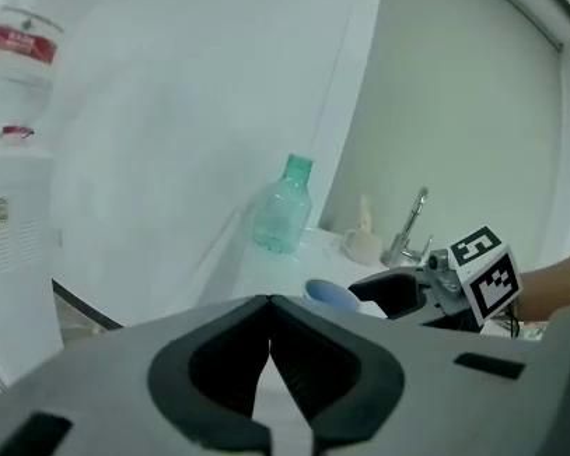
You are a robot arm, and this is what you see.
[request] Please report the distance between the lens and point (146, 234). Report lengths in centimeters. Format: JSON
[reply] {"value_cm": 67.8}
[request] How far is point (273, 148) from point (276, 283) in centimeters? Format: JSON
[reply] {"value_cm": 40.1}
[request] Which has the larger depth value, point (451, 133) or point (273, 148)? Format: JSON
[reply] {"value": "point (451, 133)"}
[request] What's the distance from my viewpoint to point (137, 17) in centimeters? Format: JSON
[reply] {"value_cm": 44.6}
